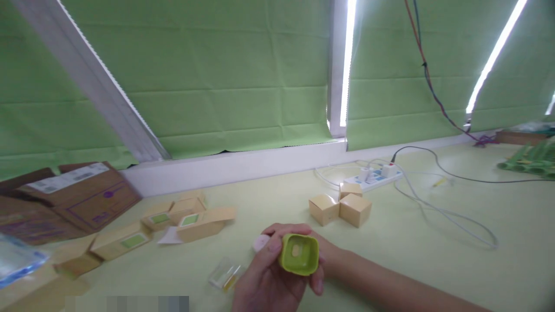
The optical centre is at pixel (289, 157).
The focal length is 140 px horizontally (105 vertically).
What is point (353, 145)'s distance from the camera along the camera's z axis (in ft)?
2.085

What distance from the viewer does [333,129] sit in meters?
0.671

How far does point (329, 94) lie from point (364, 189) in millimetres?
517

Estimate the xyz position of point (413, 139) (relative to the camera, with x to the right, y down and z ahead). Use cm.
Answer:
(61.3, -11.9, 70.0)

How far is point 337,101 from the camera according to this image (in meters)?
0.609

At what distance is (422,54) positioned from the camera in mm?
533

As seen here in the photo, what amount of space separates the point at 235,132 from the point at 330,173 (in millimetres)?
460

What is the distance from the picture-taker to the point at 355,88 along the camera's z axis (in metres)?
0.549

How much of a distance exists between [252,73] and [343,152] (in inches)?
20.95

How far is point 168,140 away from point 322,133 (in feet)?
2.155

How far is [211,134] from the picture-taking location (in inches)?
22.63

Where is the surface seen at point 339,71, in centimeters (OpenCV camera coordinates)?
(19.6, -44.6, 55.2)

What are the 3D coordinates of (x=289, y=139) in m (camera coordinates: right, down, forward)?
(0.001, -0.116, 0.664)

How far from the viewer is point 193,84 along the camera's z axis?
47.1 centimetres

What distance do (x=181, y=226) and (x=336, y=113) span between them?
72.2 cm

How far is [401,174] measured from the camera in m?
0.484

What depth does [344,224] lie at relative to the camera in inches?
12.76
